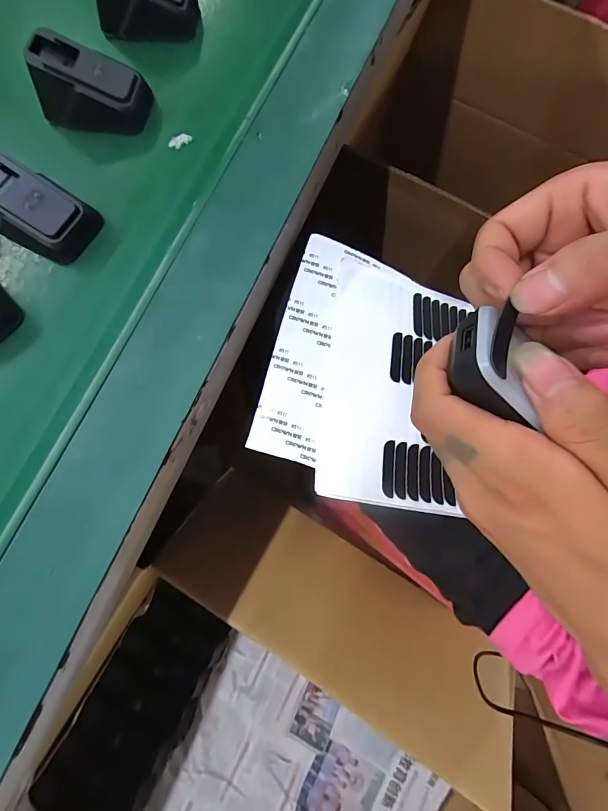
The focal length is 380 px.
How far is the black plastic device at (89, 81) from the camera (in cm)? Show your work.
Edge pixels: (25, 55), (150, 112)
Physical size ≈ 9.3 cm
Apparent size = √((150 − 25)² + (112 − 55)²) = 137 px
Distance from the camera = focal length × physical size / apparent size = 380 × 9.3 / 137 = 25.8 cm
